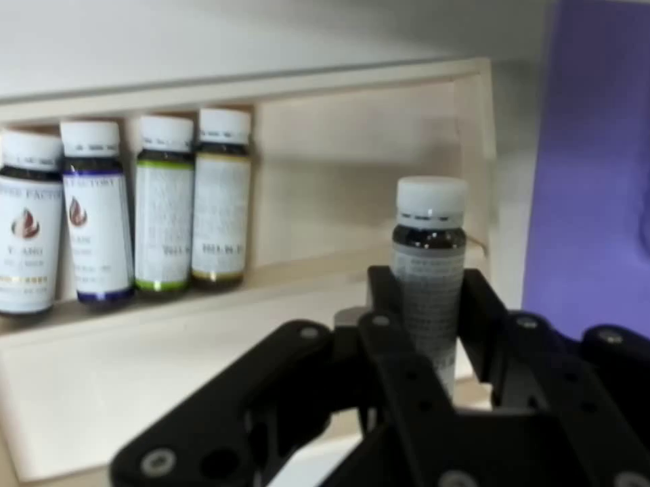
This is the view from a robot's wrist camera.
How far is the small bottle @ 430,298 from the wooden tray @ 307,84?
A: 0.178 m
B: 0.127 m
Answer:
B
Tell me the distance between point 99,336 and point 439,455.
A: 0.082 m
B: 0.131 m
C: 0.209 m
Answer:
C
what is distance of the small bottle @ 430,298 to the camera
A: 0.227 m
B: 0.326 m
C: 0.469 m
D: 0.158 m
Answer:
D
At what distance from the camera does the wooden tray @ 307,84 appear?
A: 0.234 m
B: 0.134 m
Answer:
A
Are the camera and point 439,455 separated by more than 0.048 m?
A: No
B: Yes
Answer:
B
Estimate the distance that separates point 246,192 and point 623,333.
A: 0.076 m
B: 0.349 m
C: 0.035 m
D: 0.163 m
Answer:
D
